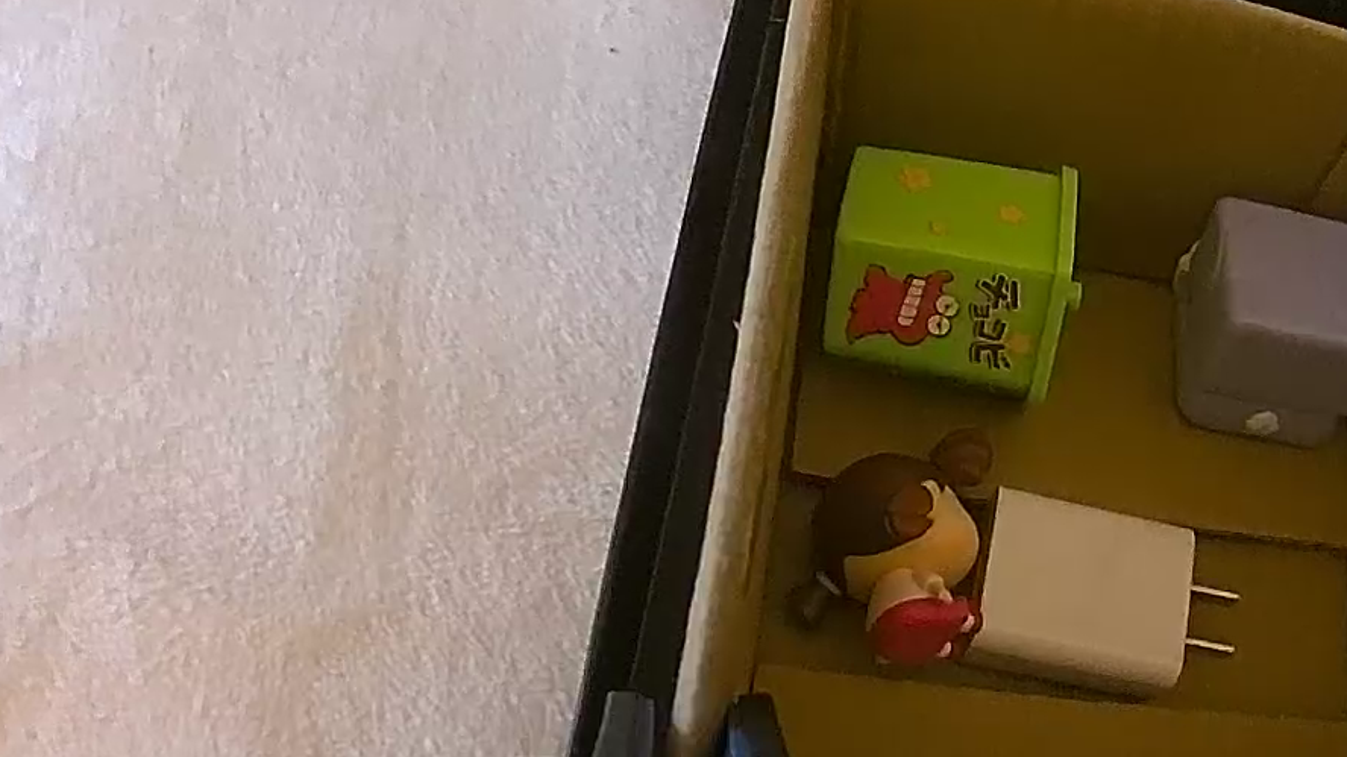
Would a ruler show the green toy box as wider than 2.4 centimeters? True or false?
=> true
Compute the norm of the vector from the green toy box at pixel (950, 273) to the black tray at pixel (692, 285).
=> approx. 6.5 centimeters
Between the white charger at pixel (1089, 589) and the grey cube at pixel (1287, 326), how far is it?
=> approx. 7.1 centimeters
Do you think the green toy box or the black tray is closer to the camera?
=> the green toy box
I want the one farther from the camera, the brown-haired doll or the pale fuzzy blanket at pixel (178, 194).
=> the pale fuzzy blanket
